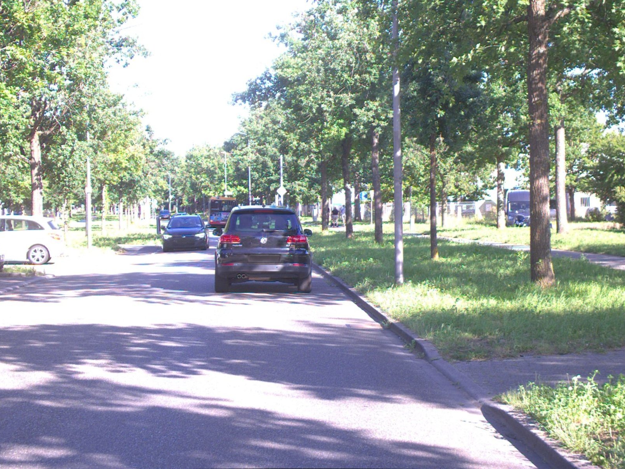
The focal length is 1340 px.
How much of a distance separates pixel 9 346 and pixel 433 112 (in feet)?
58.0

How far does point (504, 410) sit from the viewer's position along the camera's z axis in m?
9.96

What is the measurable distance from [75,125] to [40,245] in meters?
7.41

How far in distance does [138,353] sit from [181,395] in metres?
3.29

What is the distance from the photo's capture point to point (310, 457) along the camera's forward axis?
27.3 ft

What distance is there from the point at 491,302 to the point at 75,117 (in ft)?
119

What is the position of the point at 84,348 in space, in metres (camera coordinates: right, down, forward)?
(-2.48, 1.23, 14.52)

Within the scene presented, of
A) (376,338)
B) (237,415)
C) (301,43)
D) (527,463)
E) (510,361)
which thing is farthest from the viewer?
(301,43)

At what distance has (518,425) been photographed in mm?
9464

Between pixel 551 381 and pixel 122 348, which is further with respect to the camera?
pixel 122 348

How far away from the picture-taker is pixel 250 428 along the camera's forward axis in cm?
935

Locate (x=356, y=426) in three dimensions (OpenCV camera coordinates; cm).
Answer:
(32, 136, 955)

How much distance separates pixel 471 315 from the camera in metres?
15.9

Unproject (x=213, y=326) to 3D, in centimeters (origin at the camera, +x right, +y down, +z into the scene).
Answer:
(-127, 118, 1726)

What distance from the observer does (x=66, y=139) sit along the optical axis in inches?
2357

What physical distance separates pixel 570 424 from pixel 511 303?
8819mm

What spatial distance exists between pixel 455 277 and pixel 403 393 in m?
12.4

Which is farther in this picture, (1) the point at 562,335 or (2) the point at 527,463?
(1) the point at 562,335

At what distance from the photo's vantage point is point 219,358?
44.8 feet

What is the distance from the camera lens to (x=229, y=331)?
54.9 ft

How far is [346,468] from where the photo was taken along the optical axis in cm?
809

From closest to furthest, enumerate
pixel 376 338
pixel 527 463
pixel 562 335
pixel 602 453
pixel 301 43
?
pixel 602 453 < pixel 527 463 < pixel 562 335 < pixel 376 338 < pixel 301 43

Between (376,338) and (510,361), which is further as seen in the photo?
(376,338)
